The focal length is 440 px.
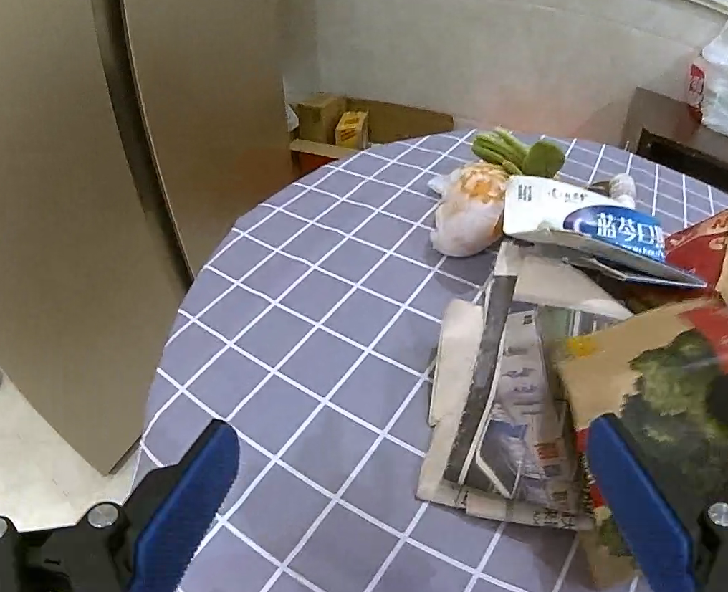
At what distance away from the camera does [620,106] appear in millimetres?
988

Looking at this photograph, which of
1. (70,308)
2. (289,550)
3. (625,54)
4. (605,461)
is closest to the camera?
(605,461)

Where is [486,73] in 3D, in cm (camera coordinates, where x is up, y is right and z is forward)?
(65.7, 34.5, 114.4)

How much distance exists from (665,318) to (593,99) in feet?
3.755

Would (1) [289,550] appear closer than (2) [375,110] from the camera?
Yes

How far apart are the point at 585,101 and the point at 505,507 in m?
1.216

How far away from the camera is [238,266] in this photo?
29.6 cm

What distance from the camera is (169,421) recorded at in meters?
0.209

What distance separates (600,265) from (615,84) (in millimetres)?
1081

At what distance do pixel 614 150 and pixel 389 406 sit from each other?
41.5 cm

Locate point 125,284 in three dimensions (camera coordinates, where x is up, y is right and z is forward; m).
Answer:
(0.023, -0.492, 0.811)

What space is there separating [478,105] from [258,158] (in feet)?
2.201

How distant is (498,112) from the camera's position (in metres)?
1.203

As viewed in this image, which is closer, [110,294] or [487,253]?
[487,253]

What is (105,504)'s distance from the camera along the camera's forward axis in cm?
6.9

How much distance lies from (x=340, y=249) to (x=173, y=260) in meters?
0.748

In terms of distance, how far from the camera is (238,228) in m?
0.330

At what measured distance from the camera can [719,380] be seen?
121mm

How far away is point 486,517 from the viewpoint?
166 mm

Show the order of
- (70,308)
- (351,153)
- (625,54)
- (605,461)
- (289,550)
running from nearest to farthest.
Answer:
(605,461) < (289,550) < (70,308) < (625,54) < (351,153)

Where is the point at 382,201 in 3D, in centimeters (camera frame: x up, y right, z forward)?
(7.7, 1.4, 35.1)

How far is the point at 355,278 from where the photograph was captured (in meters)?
0.284

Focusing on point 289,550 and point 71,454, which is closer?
point 289,550
